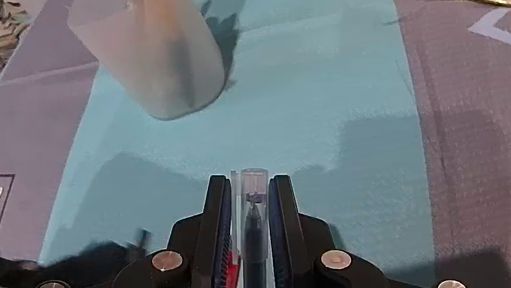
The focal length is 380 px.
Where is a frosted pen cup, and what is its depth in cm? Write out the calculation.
Pixel: (159, 49)
Endpoints: (101, 64), (199, 11)
Size in the image = √((199 − 101)² + (64 − 11)²) = 111 px
True size ≈ 6.8 cm
Depth = focal length × true size ÷ size in the image = 380 × 6.8 ÷ 111 = 23.3 cm
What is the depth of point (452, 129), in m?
0.191
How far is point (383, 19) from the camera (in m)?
0.254
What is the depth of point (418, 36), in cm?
23.5
